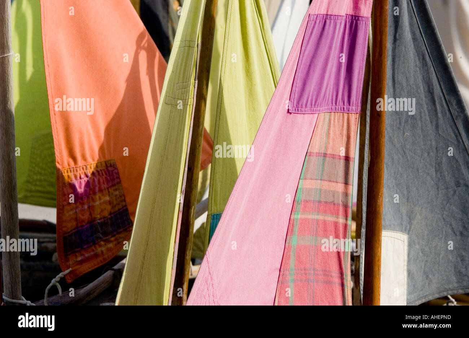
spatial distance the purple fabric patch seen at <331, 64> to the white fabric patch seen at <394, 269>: 0.41 metres.
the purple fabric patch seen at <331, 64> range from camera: 1.19 metres.
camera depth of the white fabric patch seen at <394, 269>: 1.25 metres.
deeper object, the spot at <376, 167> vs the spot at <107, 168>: The spot at <107, 168>.
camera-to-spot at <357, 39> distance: 1.19 metres.
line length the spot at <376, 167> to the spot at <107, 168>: 0.61 metres.
